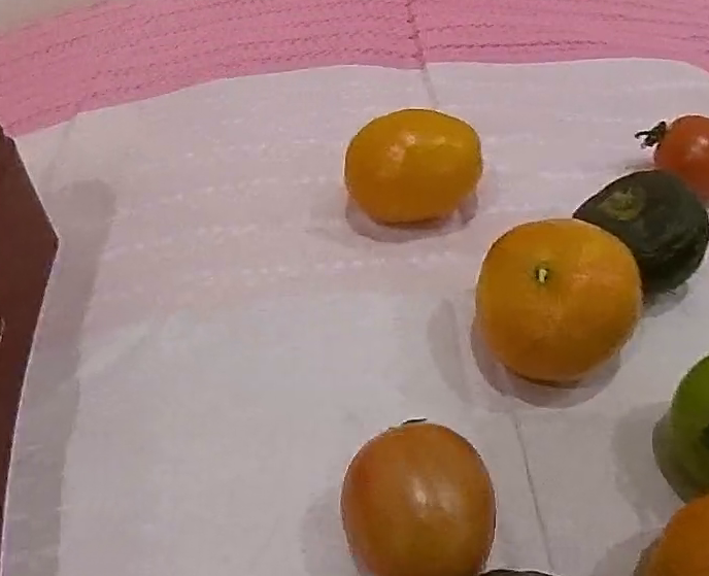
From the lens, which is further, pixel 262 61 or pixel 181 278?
pixel 262 61

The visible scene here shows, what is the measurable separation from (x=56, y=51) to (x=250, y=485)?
1.020 feet

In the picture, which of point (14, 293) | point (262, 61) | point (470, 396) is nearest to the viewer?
point (470, 396)

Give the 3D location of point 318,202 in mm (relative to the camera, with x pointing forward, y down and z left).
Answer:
(205, -28, 12)

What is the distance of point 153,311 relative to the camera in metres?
0.182

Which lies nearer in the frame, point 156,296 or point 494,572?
point 494,572

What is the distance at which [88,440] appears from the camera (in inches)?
6.12

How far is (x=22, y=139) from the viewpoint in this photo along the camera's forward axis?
26.7 cm

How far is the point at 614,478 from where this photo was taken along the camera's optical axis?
13.4 centimetres

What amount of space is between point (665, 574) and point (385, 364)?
0.087 m

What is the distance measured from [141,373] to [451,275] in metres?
0.090

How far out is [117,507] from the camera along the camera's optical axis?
0.142 meters

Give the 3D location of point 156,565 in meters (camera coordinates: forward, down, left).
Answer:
(0.131, 0.059, 0.048)

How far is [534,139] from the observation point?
0.222 metres

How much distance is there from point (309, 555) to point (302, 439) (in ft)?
0.095

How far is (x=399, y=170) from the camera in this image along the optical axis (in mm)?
176

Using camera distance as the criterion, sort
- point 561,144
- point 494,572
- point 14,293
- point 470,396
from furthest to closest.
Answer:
point 561,144 → point 14,293 → point 470,396 → point 494,572

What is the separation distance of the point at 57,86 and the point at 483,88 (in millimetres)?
214

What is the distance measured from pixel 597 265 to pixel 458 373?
0.045 m

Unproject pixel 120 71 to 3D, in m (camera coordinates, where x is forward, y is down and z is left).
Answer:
(0.293, -0.113, 0.121)

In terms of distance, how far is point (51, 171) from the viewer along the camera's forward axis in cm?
24.2

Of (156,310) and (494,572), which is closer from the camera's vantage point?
(494,572)

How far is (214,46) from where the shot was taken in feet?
0.964
